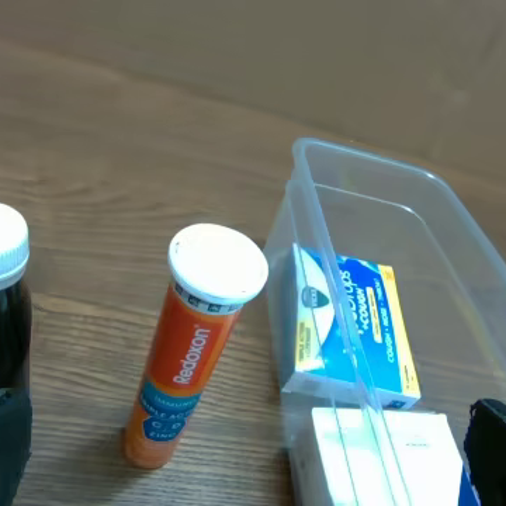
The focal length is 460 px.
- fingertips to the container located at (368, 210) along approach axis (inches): 10.8
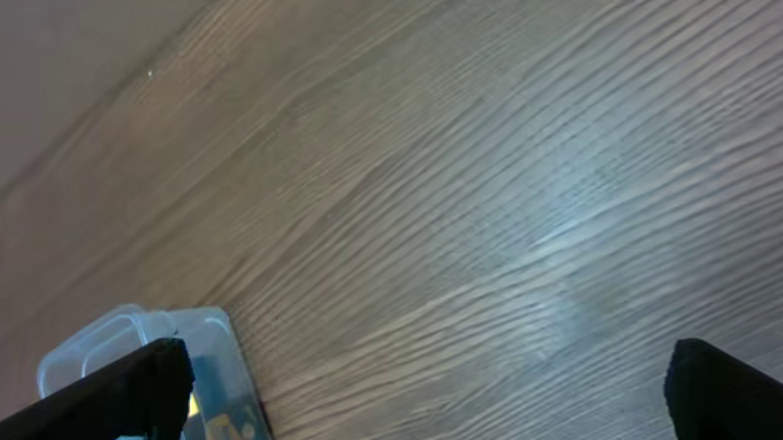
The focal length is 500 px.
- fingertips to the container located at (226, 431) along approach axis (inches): 8.3
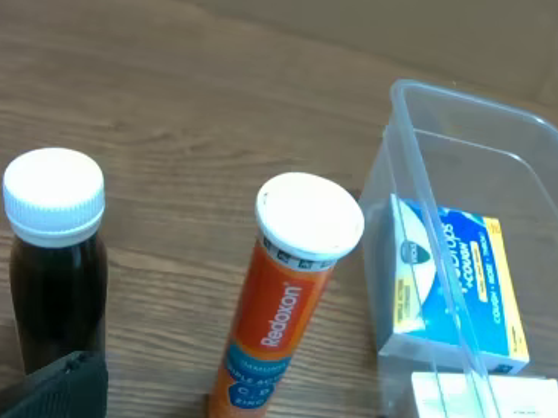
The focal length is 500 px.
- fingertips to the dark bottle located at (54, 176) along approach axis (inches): 3.0
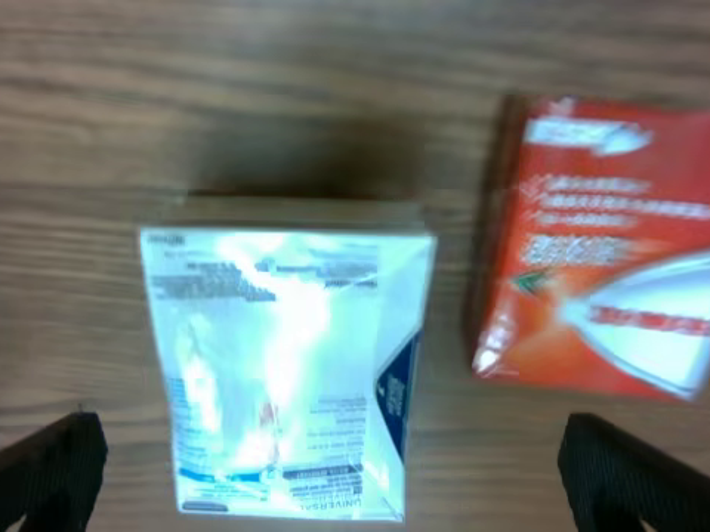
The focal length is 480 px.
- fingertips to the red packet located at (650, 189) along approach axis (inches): 2.0
